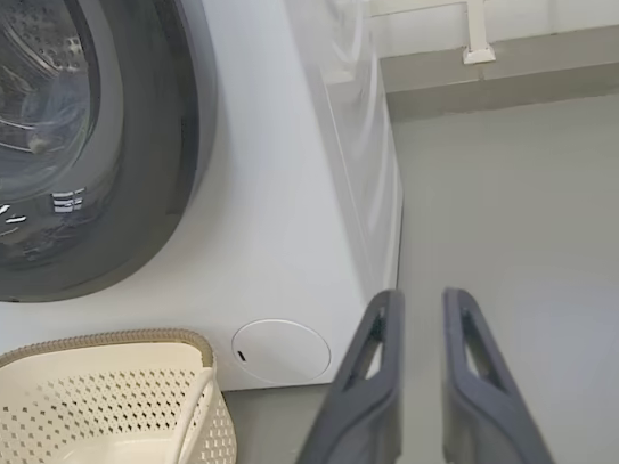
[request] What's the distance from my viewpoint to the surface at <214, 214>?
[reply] 50.7 cm.
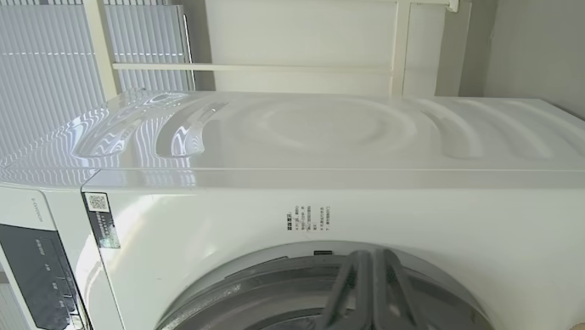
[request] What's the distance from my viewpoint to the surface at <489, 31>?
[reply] 94.7 cm.
